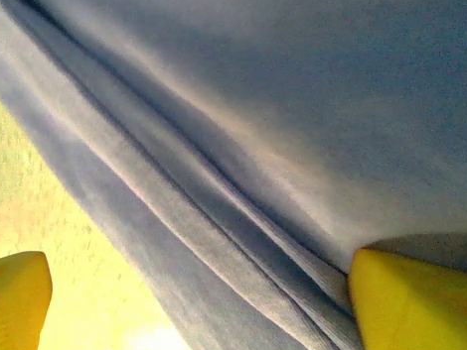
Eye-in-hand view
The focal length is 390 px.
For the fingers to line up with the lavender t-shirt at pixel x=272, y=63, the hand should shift 1.9 centimeters right.
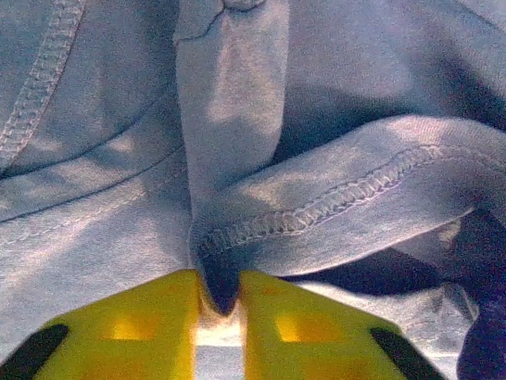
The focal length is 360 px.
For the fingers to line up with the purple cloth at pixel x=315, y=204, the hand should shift 2.5 centimeters right.
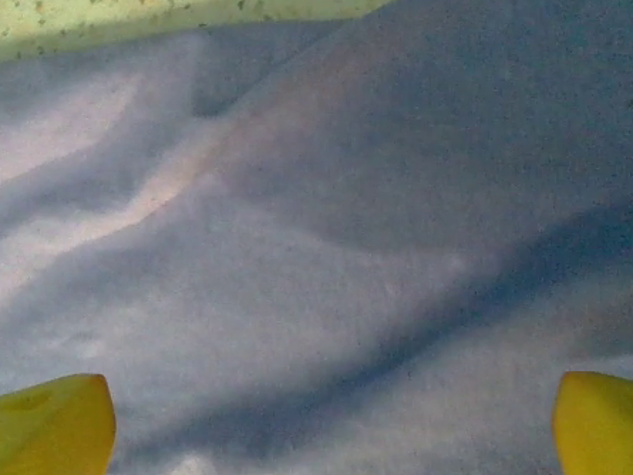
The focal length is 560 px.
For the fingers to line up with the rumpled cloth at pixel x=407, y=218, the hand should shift 1.8 centimeters right.
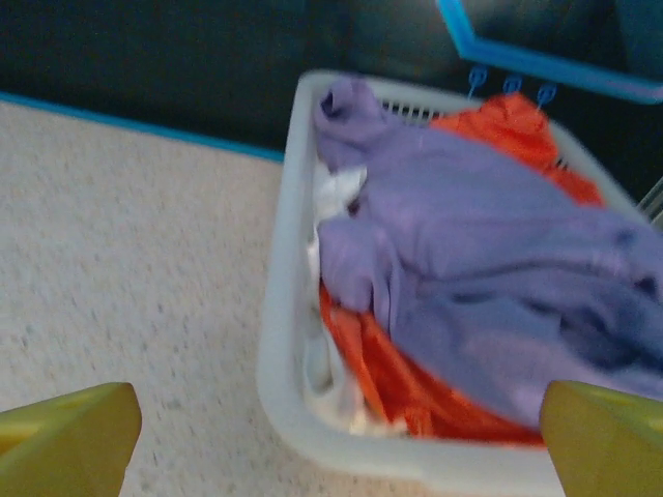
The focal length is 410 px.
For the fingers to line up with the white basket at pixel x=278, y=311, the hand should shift 2.6 centimeters left.
